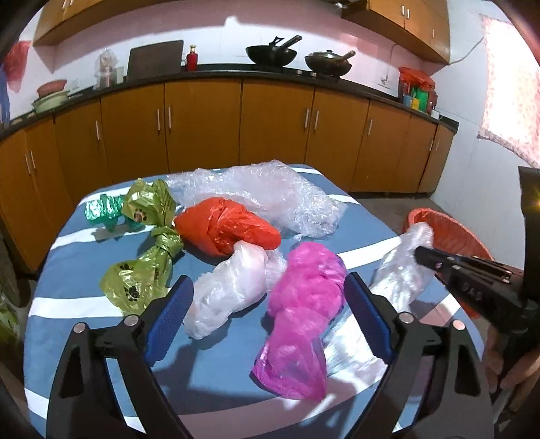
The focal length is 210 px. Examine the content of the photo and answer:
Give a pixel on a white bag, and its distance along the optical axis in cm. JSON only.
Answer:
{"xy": [230, 290], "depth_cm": 15.8}

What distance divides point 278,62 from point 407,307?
51.33 inches

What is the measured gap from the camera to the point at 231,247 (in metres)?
0.214

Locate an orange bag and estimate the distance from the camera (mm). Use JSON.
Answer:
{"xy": [226, 226], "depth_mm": 202}

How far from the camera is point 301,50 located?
1.182 meters

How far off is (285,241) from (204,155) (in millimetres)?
897

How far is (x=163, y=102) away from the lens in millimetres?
788

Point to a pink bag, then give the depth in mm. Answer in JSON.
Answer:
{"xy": [300, 304], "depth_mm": 125}

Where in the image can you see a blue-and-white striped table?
[53,349]

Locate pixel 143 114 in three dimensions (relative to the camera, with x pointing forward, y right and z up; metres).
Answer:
(0.789, -0.623, 0.519)

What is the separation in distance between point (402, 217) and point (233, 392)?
5.108ft

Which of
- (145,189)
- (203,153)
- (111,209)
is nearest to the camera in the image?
(145,189)

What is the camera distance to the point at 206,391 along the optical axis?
114 mm

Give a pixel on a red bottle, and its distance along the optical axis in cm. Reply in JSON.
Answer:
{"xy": [191, 58], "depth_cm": 101.5}

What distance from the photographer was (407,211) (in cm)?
138.0

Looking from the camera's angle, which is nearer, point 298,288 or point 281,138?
point 298,288

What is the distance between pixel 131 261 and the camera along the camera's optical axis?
0.169 meters

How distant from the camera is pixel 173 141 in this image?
3.017 ft

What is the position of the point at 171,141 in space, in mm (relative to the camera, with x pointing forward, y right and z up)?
(915, -496, 396)

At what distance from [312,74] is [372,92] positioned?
87.8 centimetres

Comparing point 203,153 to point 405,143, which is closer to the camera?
point 203,153

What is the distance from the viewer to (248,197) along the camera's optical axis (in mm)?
244
